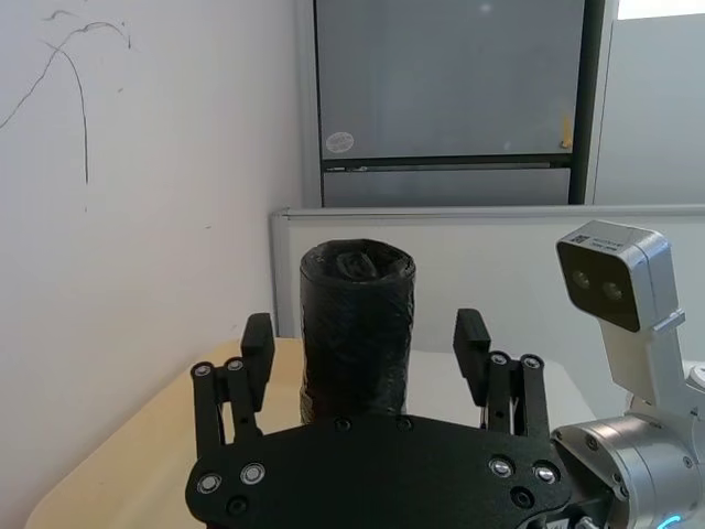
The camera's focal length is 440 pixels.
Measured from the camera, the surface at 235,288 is 68.5cm away.
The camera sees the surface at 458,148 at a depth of 97.5cm.
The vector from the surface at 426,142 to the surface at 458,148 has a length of 7.3cm.
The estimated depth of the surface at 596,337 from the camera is 78.5cm.
